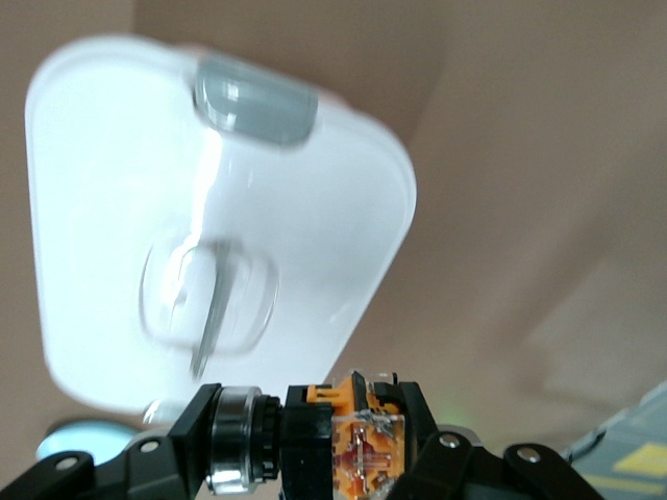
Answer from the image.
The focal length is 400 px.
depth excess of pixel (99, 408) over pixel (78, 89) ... 436mm
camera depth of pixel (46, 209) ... 249mm
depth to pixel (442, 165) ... 418mm
